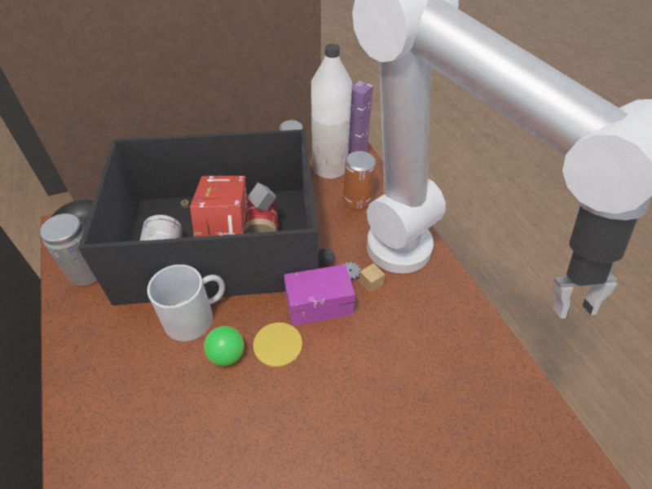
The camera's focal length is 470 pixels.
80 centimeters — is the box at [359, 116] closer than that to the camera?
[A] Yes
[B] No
B
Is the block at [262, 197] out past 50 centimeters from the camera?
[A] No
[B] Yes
B
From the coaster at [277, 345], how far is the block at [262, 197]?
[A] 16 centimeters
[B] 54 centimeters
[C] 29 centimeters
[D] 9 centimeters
C
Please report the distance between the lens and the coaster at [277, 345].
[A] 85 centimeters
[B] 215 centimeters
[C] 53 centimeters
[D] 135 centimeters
A
